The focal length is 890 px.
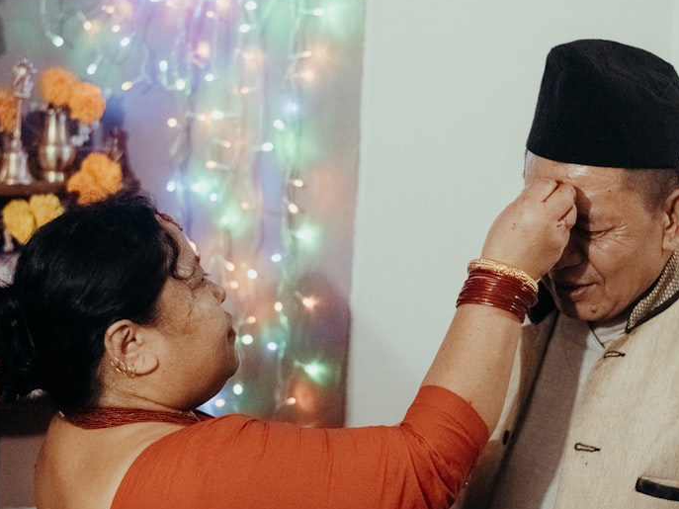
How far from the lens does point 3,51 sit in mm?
3080

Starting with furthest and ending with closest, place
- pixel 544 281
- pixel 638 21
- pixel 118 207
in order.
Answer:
1. pixel 638 21
2. pixel 544 281
3. pixel 118 207

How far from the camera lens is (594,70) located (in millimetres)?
1487

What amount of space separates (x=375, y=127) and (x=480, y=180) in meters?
0.42

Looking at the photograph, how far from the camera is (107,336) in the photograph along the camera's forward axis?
4.27 ft

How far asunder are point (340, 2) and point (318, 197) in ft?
2.29

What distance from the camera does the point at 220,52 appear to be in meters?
3.23

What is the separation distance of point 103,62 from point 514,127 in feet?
4.81

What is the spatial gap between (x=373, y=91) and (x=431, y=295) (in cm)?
76

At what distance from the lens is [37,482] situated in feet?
4.63

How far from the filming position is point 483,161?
3.10 m

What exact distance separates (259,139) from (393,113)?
1.63ft

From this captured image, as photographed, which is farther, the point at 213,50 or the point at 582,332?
the point at 213,50

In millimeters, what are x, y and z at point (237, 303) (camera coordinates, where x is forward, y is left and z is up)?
(3232, 367, -179)

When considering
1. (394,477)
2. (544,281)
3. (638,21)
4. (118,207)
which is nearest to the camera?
(394,477)

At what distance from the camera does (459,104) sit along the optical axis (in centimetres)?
309

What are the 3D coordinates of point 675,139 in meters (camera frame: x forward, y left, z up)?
(1.52, -0.58, 0.20)

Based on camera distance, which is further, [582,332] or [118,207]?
[582,332]

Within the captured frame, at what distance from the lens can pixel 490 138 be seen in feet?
10.2

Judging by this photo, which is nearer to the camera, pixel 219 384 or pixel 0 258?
pixel 219 384

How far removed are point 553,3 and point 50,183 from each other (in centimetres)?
181

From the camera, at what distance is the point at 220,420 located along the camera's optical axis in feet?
4.05

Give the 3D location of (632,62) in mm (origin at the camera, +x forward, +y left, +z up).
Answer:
(1501, -499, 327)
